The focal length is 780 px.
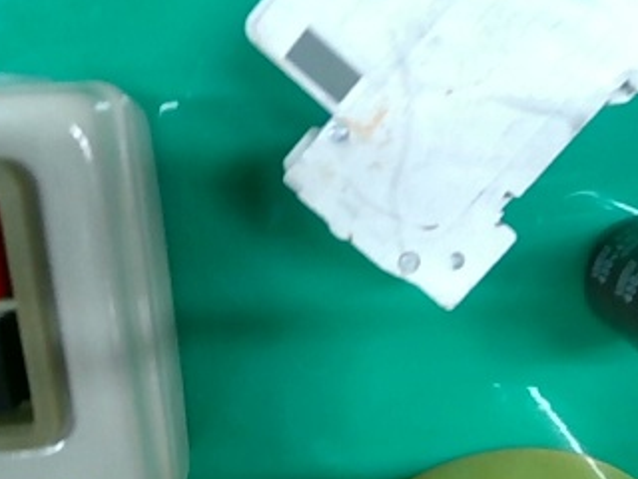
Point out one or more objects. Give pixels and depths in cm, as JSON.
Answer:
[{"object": "white breaker", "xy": [467, 52], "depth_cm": 14.6}]

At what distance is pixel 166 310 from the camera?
7.06 inches

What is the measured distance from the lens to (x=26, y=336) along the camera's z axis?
5.44 inches

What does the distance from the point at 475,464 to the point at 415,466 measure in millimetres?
16

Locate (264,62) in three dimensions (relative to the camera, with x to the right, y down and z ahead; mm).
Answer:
(-12, -39, 180)

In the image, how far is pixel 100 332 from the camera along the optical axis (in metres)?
0.142

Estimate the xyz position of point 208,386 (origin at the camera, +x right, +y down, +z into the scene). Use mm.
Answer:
(-28, 37, 195)

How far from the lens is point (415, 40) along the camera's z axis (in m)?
0.145

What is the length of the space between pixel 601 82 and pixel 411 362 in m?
0.082

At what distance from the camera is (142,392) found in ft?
0.496

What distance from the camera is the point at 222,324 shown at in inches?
7.54

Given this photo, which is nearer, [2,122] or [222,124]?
[2,122]

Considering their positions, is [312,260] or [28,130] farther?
[312,260]

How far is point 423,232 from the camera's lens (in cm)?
15.1

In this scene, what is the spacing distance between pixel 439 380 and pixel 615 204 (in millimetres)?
61

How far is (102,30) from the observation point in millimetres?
179

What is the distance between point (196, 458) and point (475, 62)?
0.394 ft

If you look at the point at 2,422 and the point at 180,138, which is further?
the point at 180,138
